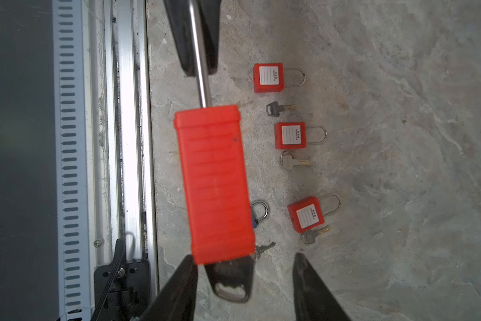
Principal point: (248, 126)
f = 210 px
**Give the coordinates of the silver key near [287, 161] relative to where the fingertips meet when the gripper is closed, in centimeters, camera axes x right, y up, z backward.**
(8.0, 2.5, -25.8)

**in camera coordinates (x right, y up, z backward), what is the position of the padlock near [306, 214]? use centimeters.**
(10.4, -10.1, -33.2)

